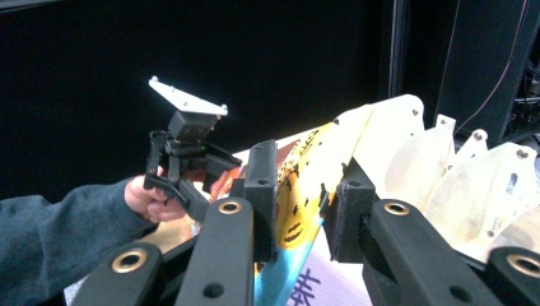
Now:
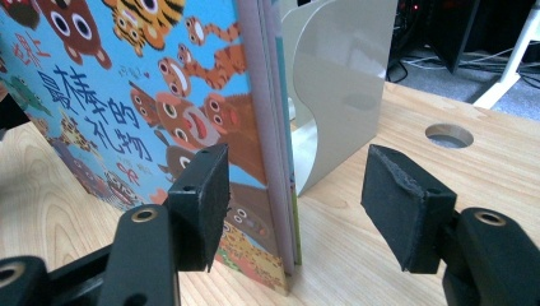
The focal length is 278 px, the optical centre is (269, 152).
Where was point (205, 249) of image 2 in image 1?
on the gripper
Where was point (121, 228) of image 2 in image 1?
on the gripper
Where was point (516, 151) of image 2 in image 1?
out of view
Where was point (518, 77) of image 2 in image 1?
out of view
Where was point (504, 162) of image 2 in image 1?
out of view
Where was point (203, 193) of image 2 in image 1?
on the gripper
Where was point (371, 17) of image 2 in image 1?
out of view
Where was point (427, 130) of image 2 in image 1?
out of view
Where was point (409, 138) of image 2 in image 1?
out of view
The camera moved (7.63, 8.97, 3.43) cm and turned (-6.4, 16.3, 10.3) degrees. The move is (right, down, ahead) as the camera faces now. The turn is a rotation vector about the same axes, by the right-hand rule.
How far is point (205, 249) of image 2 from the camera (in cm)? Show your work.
Same point in image 1: it moves with the camera, so can't triangulate
Depth by eye: about 7.4 cm
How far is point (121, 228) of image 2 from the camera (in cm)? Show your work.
Same point in image 1: it moves with the camera, so can't triangulate
Depth by eye: about 6.1 cm
